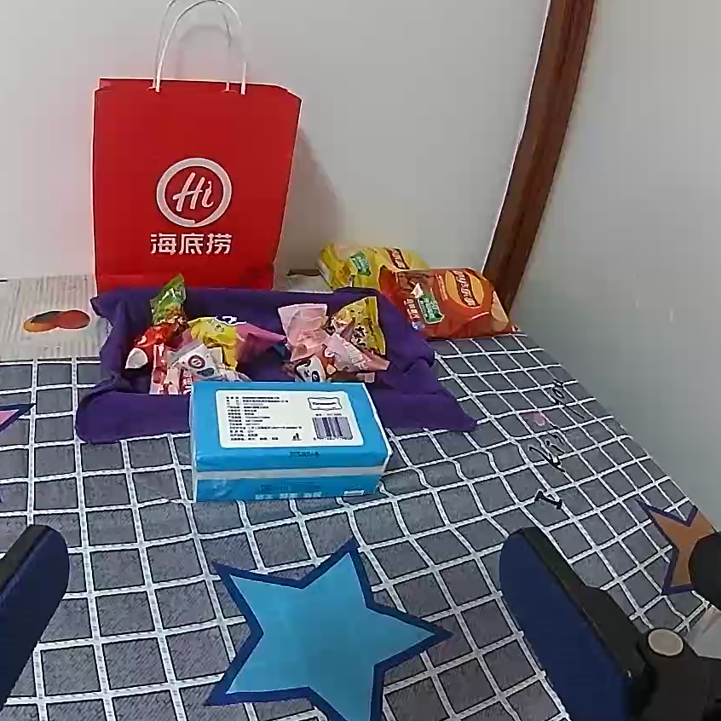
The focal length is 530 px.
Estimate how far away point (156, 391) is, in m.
0.49
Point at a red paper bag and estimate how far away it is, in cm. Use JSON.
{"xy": [191, 160], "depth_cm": 52.7}
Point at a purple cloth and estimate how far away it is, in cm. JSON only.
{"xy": [409, 395], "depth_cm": 54.2}
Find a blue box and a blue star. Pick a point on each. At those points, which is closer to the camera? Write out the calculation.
Blue box: at (262, 437), depth: about 40.4 cm
Blue star: at (319, 641), depth: about 32.6 cm
Compare the depths: 32.6 < 40.4
Closer to the camera: blue star
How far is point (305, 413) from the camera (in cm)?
42.9
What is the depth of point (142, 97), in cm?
46.8
